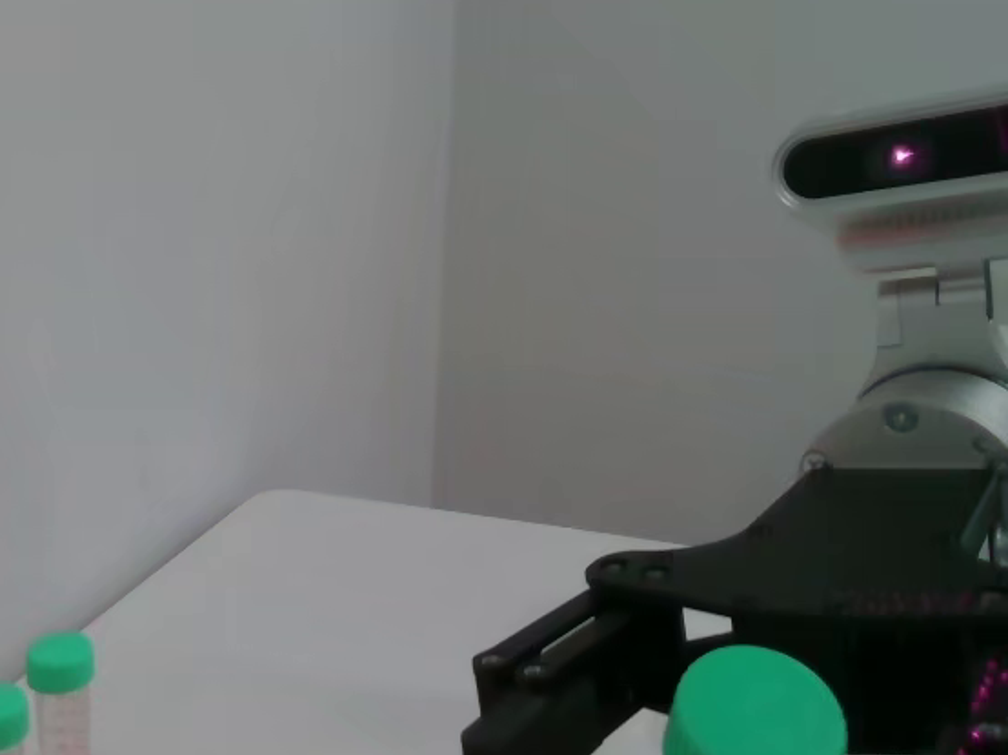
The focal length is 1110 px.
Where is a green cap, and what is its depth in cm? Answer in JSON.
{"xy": [59, 664], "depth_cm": 35.2}
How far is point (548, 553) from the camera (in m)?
0.677
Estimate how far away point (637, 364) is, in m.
0.927
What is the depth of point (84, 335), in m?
0.552
